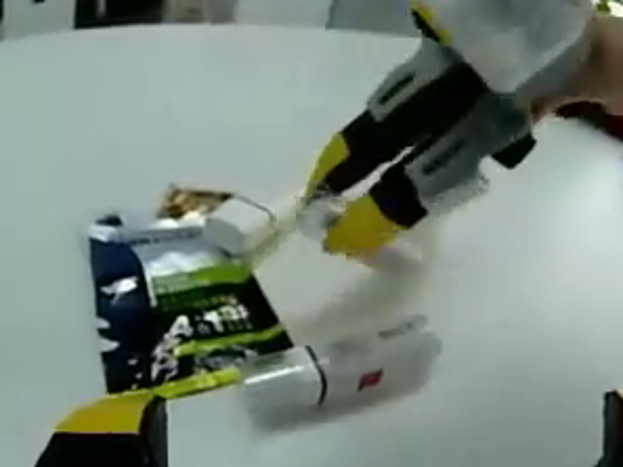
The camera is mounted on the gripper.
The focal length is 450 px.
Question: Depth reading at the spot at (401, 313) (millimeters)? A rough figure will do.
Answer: 306

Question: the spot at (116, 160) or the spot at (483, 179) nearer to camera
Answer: spot at (483, 179)

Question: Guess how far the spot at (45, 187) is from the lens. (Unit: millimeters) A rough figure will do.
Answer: 363

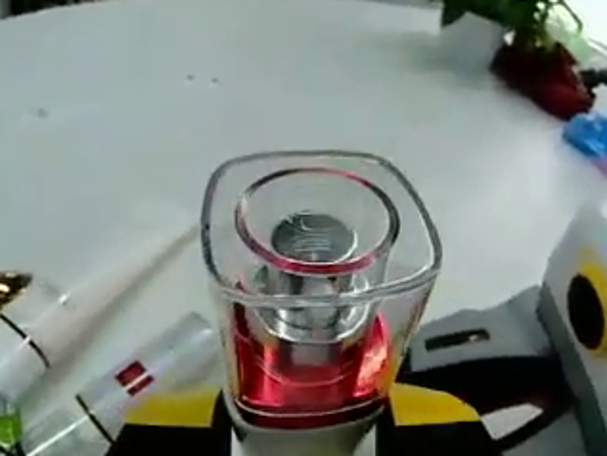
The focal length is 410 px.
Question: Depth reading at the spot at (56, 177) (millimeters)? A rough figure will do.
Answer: 306

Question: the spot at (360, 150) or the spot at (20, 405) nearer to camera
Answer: spot at (20, 405)

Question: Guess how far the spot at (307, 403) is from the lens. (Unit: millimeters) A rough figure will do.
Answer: 84

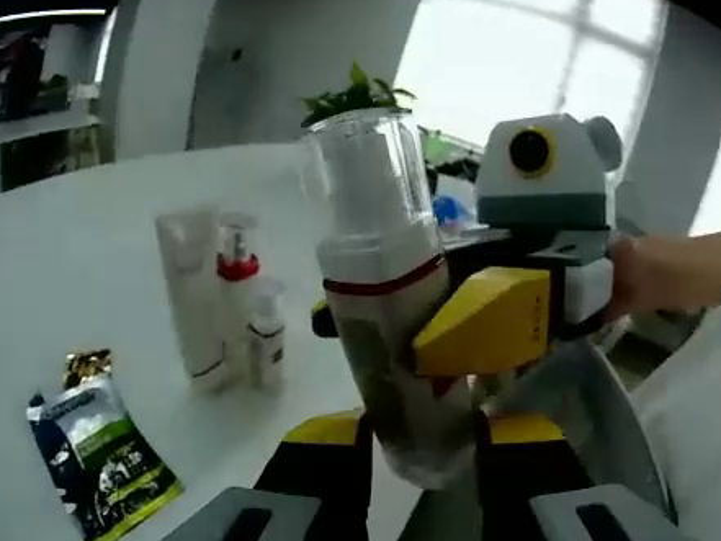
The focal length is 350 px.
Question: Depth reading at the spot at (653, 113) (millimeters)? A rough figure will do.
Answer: 1414

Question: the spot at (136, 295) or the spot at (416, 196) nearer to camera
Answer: spot at (416, 196)

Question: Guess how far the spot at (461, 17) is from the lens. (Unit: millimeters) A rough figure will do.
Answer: 1878

